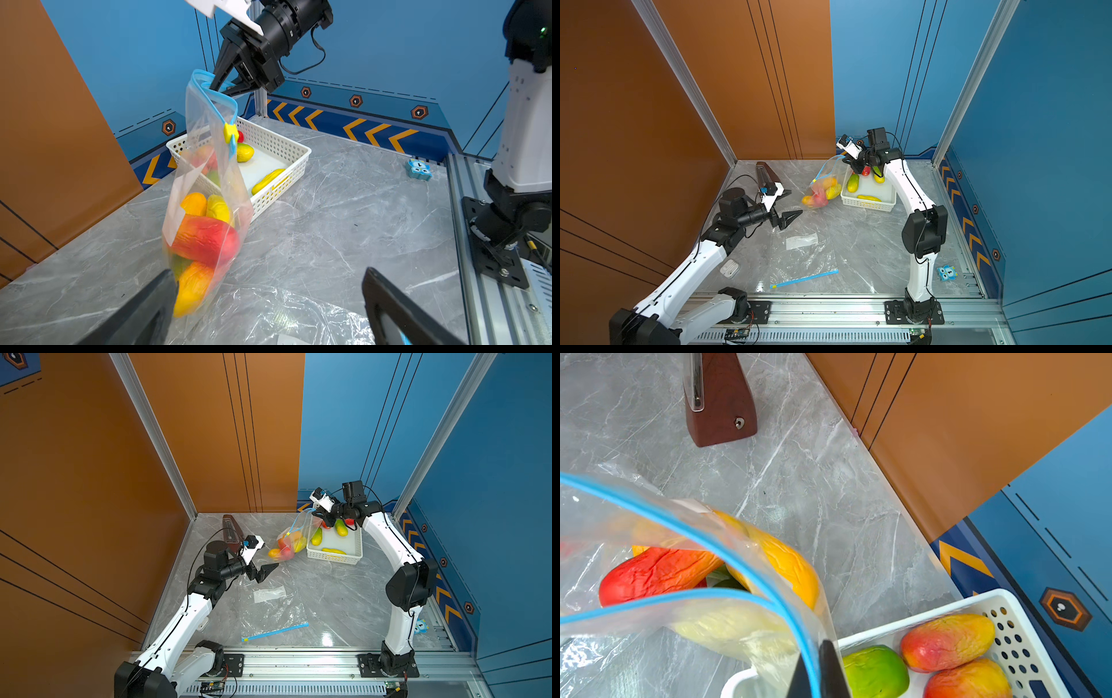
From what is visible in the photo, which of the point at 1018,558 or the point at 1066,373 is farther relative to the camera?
the point at 1018,558

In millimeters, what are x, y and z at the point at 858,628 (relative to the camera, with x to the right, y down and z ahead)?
(29, 125, 377)

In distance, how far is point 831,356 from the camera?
54.5cm

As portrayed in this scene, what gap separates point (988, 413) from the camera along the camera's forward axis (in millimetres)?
324

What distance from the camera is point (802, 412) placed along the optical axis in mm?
517

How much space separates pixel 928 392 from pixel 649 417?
0.45 meters

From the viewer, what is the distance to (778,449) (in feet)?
1.53

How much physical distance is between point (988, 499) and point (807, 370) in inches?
17.27

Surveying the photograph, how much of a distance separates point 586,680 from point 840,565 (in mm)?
312

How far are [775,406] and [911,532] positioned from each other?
334 mm

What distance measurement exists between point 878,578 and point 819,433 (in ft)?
0.89

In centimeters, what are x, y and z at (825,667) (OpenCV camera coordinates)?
(-0.4, 3.8, 8.3)

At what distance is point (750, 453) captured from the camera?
448 millimetres

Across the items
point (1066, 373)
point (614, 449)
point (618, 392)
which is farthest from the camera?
point (618, 392)

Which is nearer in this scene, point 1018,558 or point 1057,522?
point 1057,522

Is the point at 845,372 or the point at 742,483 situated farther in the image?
the point at 845,372

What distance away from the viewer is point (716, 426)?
0.41 meters

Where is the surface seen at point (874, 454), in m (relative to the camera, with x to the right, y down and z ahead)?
(0.075, -0.134, 0.536)

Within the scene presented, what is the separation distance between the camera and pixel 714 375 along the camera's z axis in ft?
1.15

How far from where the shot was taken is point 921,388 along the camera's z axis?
1.274 feet

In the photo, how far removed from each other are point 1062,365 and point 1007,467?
4.18 inches

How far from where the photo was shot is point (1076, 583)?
31.6 cm

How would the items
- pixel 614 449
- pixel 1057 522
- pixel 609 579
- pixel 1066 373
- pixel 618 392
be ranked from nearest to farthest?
pixel 609 579 → pixel 1066 373 → pixel 1057 522 → pixel 614 449 → pixel 618 392
